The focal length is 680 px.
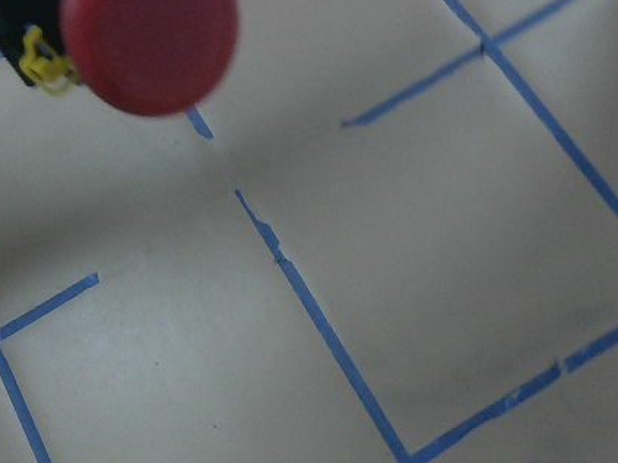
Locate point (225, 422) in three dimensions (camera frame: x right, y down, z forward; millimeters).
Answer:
(-63, 145, 508)

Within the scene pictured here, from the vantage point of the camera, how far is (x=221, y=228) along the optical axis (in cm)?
55.1

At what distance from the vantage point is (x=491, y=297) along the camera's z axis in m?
0.520

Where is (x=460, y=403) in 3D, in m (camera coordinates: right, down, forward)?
(0.110, 0.125, 0.500)

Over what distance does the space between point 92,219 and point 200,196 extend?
94mm

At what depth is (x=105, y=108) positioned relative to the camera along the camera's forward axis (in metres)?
0.589

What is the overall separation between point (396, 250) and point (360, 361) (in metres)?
0.091

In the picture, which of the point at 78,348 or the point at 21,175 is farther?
the point at 21,175

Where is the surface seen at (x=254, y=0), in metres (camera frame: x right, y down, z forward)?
(-0.048, -0.206, 0.606)

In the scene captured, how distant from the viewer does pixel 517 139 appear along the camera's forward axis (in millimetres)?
553

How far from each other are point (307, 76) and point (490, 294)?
0.234m

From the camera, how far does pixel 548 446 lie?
1.603 feet

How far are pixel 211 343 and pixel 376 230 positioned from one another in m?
0.157

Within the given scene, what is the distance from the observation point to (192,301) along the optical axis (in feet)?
1.758

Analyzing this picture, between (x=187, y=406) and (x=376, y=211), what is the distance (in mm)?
212

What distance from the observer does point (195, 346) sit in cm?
52.6

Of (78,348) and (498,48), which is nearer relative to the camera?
(78,348)

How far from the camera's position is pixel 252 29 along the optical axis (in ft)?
1.964

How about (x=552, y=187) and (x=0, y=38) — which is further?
(x=552, y=187)

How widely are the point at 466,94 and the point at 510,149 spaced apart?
2.31 inches

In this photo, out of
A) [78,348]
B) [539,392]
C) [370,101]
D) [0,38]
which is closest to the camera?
[0,38]

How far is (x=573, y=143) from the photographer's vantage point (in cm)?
54.8

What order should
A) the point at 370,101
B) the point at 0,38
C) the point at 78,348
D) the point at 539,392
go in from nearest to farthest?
the point at 0,38, the point at 539,392, the point at 78,348, the point at 370,101
